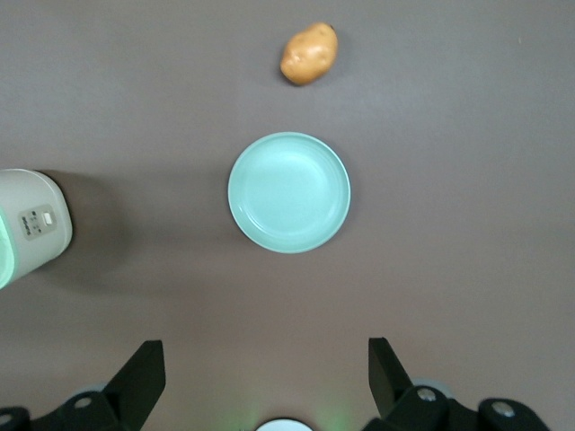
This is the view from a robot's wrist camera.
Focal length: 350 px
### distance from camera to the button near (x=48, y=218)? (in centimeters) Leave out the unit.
53.4

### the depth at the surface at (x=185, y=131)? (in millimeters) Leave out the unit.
567

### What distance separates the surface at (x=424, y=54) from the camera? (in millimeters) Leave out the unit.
531

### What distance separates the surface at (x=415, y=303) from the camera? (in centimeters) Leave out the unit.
63.1

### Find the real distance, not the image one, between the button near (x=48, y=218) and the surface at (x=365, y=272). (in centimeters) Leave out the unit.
52.6

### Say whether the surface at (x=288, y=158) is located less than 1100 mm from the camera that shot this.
yes

